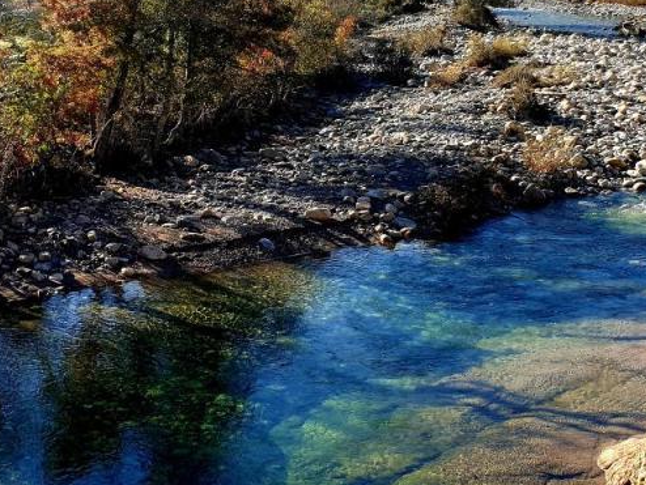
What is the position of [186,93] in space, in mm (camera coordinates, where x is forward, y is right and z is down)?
(20909, -3263, -3618)

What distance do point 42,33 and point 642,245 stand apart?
539 inches

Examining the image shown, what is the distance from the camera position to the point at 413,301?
1369cm

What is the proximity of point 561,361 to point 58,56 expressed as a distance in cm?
1243

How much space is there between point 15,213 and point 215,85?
6835 millimetres

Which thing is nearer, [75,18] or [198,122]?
[75,18]

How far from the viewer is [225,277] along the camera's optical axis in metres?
14.9

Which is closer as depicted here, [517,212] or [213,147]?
[517,212]

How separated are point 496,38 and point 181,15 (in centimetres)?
2476

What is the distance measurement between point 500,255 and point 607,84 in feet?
56.7

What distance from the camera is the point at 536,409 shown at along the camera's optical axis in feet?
33.1

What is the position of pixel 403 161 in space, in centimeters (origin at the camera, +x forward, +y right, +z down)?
(2053, 193, -196)

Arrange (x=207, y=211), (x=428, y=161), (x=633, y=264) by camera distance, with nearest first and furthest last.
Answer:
(x=633, y=264) → (x=207, y=211) → (x=428, y=161)

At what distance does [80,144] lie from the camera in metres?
18.8

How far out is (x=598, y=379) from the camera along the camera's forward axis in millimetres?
10670

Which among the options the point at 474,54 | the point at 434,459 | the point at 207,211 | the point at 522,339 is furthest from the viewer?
the point at 474,54

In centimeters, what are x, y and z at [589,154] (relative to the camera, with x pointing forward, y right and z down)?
(2072, 648, -215)

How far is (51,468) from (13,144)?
9001 mm

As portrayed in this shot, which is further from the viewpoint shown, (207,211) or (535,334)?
(207,211)

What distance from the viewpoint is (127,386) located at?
11.3 m

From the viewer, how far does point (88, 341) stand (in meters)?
12.5

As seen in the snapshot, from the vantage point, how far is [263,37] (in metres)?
21.7

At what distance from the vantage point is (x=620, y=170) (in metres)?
19.9
